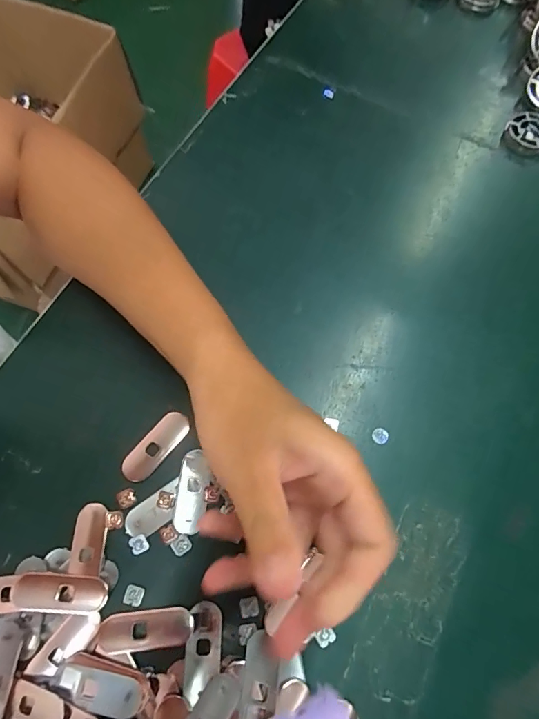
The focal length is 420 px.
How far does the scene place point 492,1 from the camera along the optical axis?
0.445 meters

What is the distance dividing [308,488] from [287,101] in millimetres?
347

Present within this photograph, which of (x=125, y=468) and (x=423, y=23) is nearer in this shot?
(x=125, y=468)

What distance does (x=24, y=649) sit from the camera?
21.2 cm

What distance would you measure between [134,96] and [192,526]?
1.178m

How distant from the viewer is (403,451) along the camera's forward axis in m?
0.262

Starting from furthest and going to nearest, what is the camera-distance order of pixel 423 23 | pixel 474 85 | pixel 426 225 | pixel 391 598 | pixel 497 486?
pixel 423 23
pixel 474 85
pixel 426 225
pixel 497 486
pixel 391 598

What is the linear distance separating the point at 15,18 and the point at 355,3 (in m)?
1.026

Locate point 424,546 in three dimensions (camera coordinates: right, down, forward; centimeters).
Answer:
(9.3, 11.4, 24.0)

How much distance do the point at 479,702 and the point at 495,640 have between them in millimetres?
32

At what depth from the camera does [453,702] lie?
20.8cm

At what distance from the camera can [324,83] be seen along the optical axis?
15.44 inches

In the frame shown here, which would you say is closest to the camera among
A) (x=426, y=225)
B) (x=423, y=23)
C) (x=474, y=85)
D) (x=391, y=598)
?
(x=391, y=598)

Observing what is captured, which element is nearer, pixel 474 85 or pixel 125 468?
pixel 125 468

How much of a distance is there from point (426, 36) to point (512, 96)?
0.322 ft

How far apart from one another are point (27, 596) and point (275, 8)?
0.792 m

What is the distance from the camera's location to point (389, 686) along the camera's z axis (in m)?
0.212

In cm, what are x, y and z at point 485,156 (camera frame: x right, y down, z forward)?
(18.2, -16.6, 36.6)

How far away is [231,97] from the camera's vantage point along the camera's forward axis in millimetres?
383

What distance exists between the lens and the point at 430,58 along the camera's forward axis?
39.9 centimetres

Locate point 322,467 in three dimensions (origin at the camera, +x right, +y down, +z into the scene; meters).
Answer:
(0.023, 0.047, 0.173)

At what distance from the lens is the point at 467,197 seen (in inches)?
13.70

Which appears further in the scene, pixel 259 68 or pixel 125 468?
pixel 259 68
